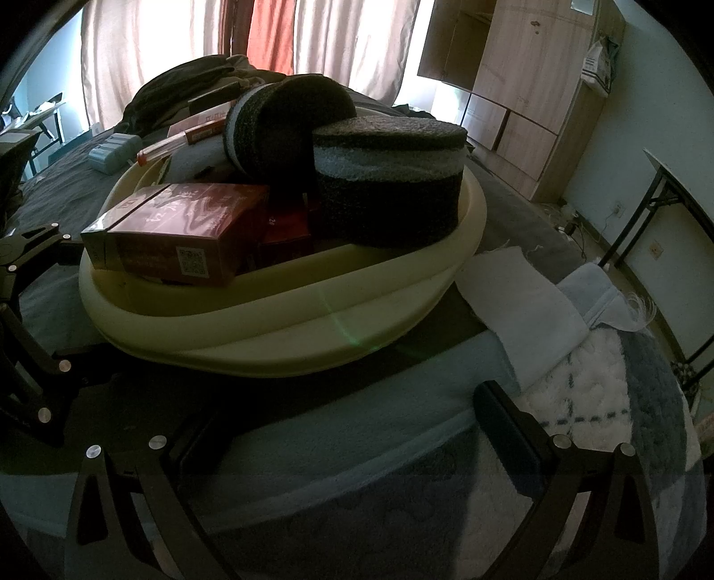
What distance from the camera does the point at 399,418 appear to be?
98 millimetres

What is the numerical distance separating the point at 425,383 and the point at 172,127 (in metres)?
0.26

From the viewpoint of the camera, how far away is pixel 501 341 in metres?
0.12

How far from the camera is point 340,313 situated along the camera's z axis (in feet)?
0.28

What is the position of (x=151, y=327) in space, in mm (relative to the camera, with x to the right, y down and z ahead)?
(-65, 6, 71)

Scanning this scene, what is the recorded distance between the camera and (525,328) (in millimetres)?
125

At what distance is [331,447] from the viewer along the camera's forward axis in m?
0.09

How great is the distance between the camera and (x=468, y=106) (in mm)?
1412

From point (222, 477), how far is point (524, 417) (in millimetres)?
108

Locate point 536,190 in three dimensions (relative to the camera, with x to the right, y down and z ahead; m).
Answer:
(1.013, -0.675, 1.260)

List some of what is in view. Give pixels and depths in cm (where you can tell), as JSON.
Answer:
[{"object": "flat disc", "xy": [388, 183]}, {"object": "printed code", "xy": [193, 263], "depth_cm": 8.5}]

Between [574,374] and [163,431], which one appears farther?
[574,374]

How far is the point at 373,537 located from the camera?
0.238 ft

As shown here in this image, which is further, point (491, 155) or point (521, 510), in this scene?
point (491, 155)

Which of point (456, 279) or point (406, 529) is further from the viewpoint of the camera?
point (456, 279)

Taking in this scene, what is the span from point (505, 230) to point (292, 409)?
179 millimetres

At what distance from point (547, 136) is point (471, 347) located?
1636 mm

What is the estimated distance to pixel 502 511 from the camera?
0.246 feet
